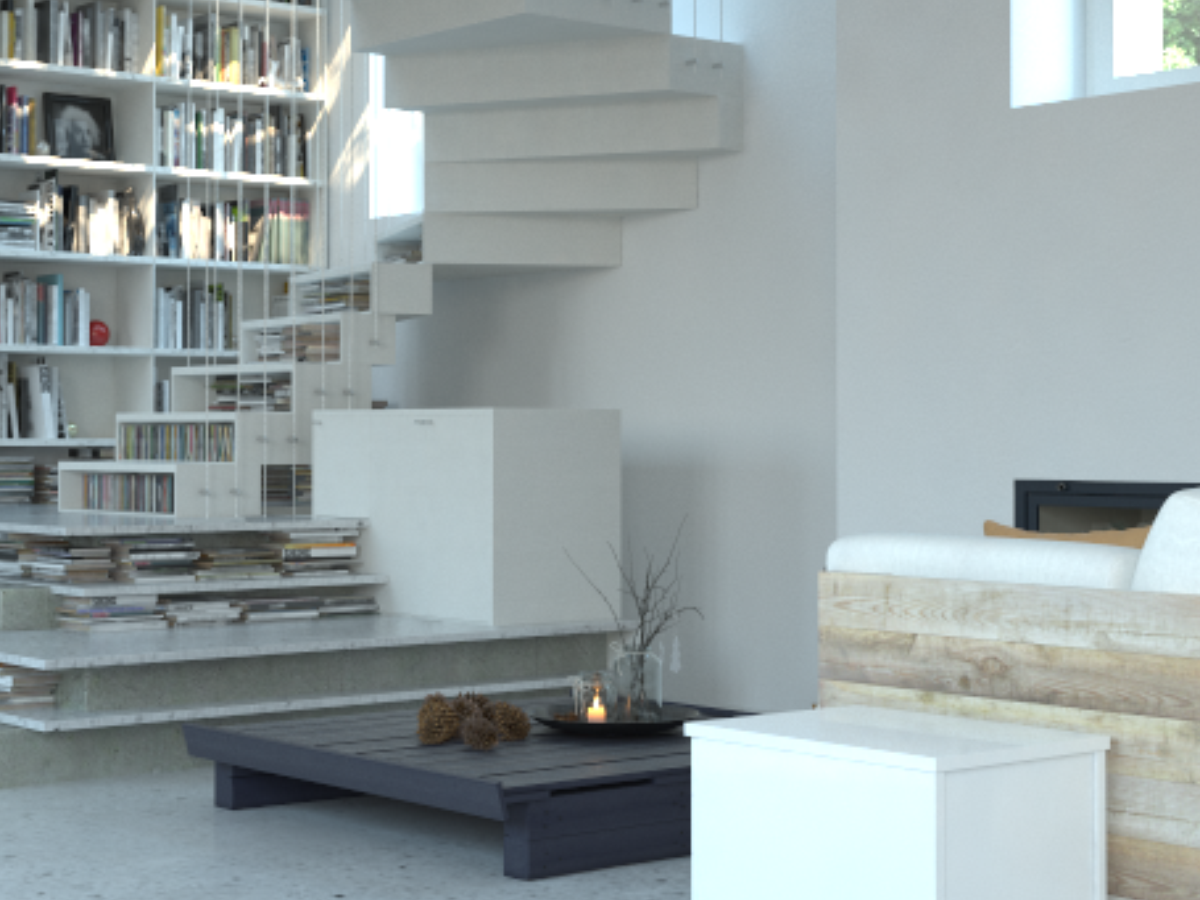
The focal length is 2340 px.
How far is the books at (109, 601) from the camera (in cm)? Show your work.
Edges: (60, 602), (158, 601)
True span ≈ 29.8 cm
Apparent span = √((158 - 60)² + (602 - 601)²) = 98 px
Depth = focal length · true span / apparent span = 2340 · 29.8 / 98 = 711.6 cm
